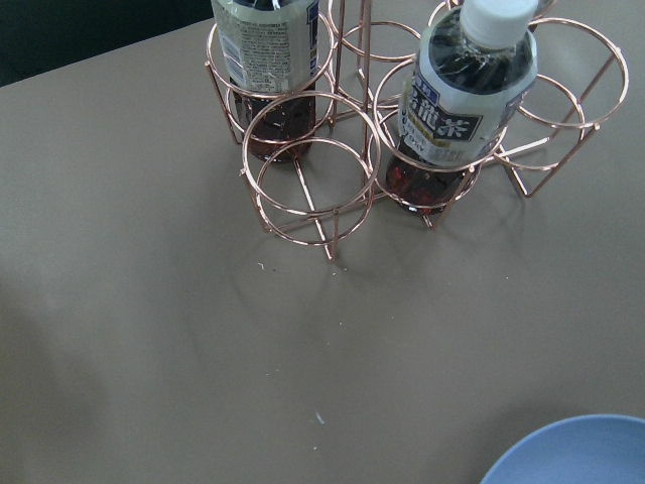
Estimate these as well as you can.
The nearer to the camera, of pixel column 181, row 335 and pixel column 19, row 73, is pixel column 181, row 335.
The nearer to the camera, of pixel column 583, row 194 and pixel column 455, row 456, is pixel column 455, row 456.
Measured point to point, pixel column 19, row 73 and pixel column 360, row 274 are 413 millimeters apart.
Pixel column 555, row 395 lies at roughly 353 millimeters from the camera.
